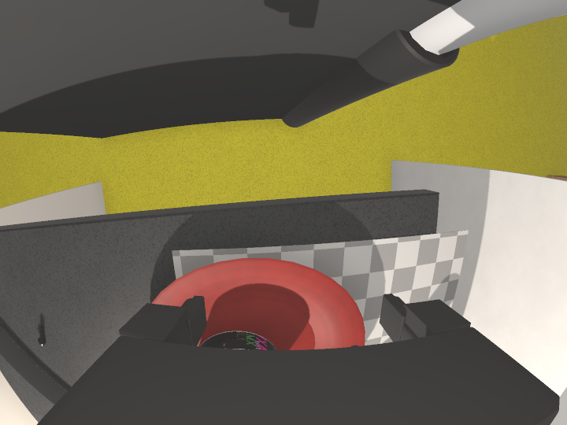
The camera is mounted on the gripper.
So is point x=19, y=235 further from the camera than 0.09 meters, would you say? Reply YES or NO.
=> YES
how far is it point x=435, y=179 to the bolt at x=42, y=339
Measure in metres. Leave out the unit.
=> 0.898
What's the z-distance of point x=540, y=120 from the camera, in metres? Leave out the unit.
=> 1.016
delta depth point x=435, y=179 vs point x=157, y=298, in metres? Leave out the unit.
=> 0.478
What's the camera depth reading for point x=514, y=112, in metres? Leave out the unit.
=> 0.965
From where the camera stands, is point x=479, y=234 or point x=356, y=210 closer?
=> point x=356, y=210
